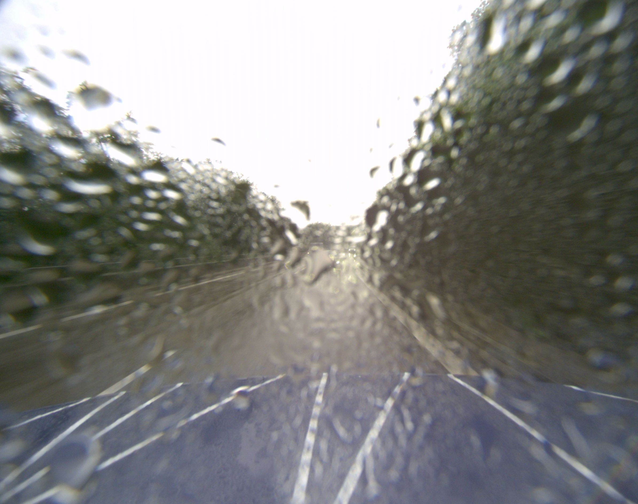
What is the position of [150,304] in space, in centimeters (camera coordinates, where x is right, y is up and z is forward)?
(-548, -172, 808)

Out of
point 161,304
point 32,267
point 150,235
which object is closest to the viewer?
point 161,304

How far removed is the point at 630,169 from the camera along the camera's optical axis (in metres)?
2.74

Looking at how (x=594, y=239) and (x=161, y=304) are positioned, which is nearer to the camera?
(x=594, y=239)

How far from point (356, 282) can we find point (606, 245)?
9.20 metres

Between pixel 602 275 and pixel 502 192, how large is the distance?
275 centimetres

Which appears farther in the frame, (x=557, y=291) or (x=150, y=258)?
(x=150, y=258)

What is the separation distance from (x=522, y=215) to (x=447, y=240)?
2725 mm

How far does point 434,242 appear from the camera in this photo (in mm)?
7833

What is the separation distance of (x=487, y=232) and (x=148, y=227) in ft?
82.6

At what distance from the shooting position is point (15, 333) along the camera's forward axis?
5558 mm

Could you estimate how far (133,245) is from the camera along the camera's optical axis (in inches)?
803

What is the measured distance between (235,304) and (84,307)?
14.7ft

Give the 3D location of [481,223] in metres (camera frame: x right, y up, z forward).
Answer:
(3.68, 0.64, 5.40)

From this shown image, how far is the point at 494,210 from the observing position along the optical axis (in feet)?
16.6

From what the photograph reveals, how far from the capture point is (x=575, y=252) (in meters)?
3.16

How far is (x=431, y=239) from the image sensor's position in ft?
26.7

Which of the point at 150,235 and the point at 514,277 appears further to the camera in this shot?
the point at 150,235

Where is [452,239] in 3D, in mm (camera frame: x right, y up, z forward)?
(3720, 349, 6639)

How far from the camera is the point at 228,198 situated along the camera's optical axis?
40085 millimetres

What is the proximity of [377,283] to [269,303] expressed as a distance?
537cm

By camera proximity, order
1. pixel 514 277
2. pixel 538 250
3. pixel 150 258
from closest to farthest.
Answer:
pixel 538 250, pixel 514 277, pixel 150 258

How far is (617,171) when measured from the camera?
113 inches
